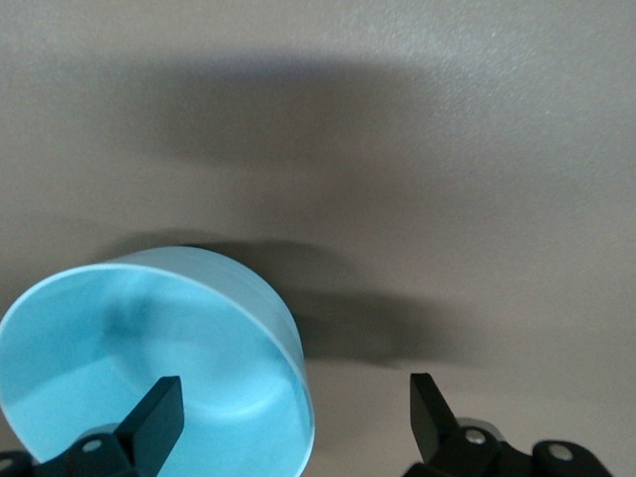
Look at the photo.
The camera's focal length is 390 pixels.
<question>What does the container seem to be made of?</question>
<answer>Smooth plastic</answer>
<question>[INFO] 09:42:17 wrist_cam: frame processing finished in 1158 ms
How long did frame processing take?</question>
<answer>Frame processing took 1158 ms.</answer>
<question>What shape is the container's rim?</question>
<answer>Round</answer>
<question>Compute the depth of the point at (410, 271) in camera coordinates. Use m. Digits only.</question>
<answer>0.162</answer>
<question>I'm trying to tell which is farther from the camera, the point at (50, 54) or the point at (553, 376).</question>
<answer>point at (553, 376)</answer>
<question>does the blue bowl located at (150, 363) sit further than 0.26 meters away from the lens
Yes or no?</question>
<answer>no</answer>
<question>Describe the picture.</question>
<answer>A light blue, open container sits on a plain greyish surface with soft shadows, with two black gripper fingers at the bottom edge and one of them reaching over the container's opening.</answer>
